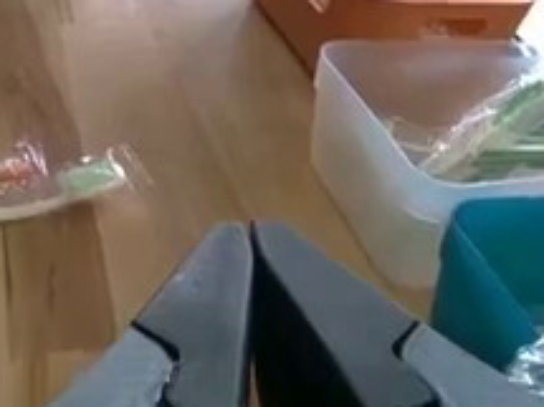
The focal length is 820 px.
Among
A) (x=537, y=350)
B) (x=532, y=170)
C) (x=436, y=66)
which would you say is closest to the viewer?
(x=537, y=350)

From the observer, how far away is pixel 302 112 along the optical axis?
1.646ft

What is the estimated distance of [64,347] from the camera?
0.32 metres

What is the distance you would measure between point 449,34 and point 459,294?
8.41 inches

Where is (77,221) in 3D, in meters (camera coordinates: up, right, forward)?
(-0.008, -0.092, 0.380)

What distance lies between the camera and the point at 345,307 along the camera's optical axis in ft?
0.26

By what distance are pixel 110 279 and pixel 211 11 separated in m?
0.29

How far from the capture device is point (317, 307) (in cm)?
8.1

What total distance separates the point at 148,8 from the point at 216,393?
538 millimetres

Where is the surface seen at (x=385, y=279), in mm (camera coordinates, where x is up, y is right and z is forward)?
(-34, 51, 395)

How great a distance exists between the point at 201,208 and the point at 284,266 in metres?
0.32

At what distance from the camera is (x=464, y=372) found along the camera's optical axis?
0.07 m

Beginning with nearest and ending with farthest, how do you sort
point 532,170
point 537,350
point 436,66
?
point 537,350 → point 532,170 → point 436,66

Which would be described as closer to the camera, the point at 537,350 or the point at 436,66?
the point at 537,350

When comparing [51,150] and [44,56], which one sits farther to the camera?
[44,56]

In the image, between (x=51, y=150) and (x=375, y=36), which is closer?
(x=51, y=150)

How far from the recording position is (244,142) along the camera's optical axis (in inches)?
18.14

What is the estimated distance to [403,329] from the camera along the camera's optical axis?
76 millimetres

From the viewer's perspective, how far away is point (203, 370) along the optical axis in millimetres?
67

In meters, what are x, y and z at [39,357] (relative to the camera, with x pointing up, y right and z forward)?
(-0.059, -0.090, 0.314)

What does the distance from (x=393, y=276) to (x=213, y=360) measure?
331 millimetres

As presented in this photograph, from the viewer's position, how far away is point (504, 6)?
494 millimetres

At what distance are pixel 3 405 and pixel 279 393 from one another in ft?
0.76
